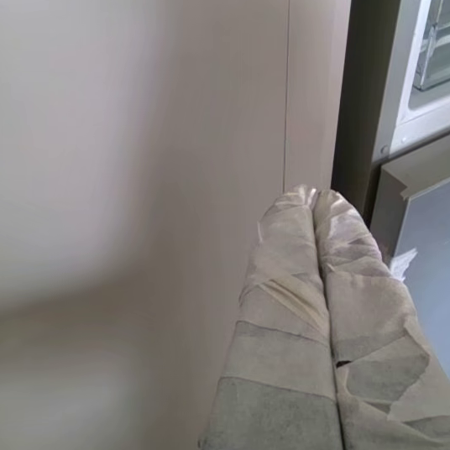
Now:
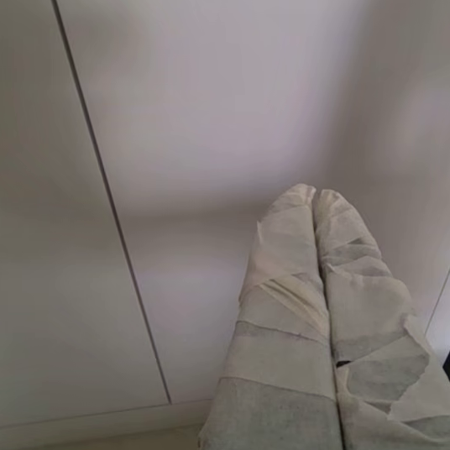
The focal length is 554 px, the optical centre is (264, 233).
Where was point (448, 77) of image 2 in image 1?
[212, 237]
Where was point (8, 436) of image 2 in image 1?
out of view
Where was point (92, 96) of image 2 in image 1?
out of view
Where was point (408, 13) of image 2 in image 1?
[150, 209]
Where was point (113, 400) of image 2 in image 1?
out of view
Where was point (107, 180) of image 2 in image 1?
out of view
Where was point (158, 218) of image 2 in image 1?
out of view
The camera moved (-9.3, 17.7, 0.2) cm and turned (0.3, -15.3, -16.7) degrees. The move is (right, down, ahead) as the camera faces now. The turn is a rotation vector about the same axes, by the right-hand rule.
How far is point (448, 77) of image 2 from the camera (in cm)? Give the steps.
In image 1: (212, 237)
Lens distortion: small
Without the rotation = (212, 237) rotated by (-0.3, 15.3, 16.7) degrees = (360, 246)
Shift in y = 246 − 77 = 169 px
Pixels from centre = 246 − 233 = 13 px
Depth = (focal length × move down − pixels from centre × move ahead) / shift = (554 × 17.7 − 13 × 0.2) / 169 = (9805.8 − 2.6) / 169 = 9803.2 / 169 = 58.0 cm
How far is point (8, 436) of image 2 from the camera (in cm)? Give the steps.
In image 1: out of view, so can't triangulate
Depth ≈ 99.7 cm
